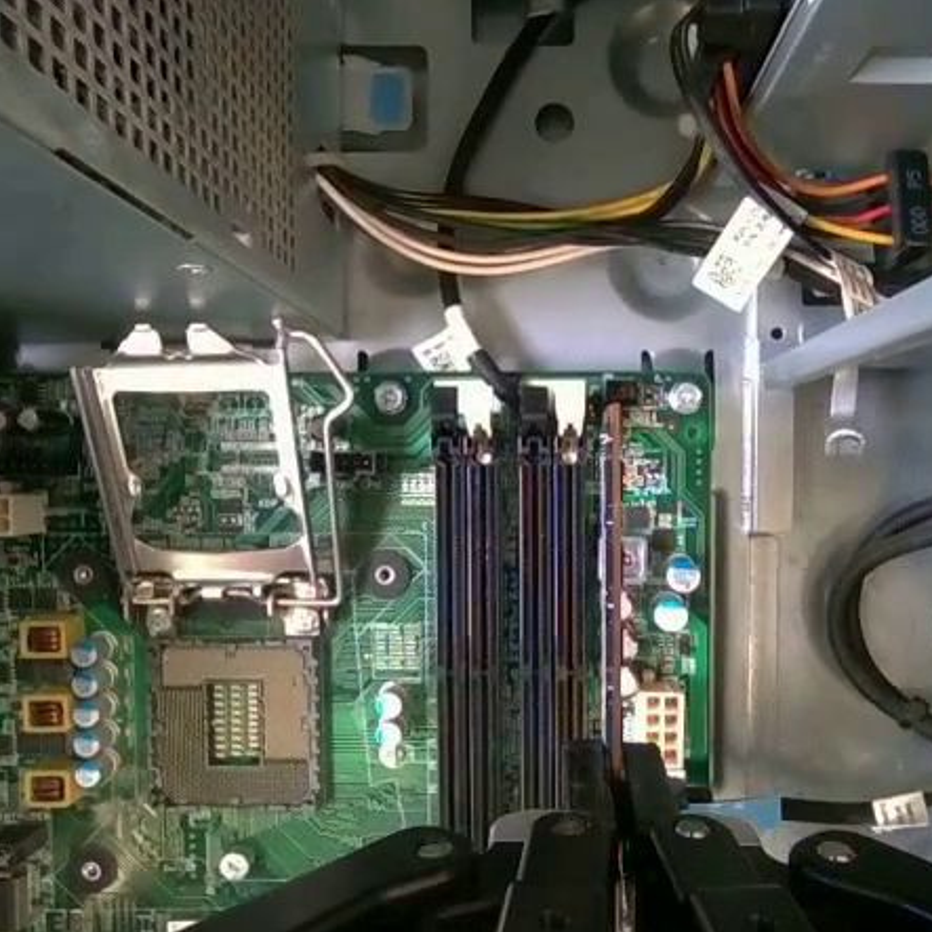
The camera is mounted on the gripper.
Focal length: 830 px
How broad is the chip socket located at [234, 705]? Report lengths in centimetres. -> The chip socket located at [234, 705] is approximately 4.0 cm in width.
i need the depth for the motherboard
Report lengths in centimetres. -> Along the camera's viewing axis, the motherboard is 20.5 cm out.
Find the depth of the chip socket located at [234, 705]. Report lengths in centimetres. -> Judging by eye, the chip socket located at [234, 705] is 20.4 cm from the camera.
